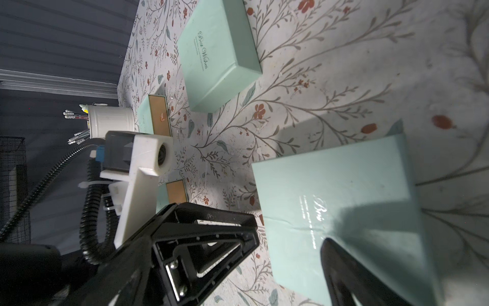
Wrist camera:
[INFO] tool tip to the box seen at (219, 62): 14.8 centimetres
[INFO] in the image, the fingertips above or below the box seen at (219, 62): below
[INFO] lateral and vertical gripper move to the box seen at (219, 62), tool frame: left by 1.8 centimetres, then up by 8.5 centimetres
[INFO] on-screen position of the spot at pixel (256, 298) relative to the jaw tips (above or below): below
